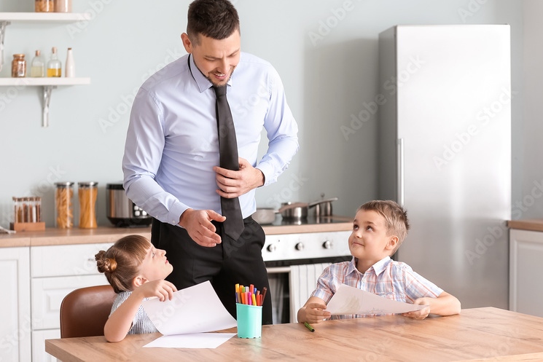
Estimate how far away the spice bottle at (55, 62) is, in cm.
365.4
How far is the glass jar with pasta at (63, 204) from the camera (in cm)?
366.0
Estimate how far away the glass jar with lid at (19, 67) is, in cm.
361.0
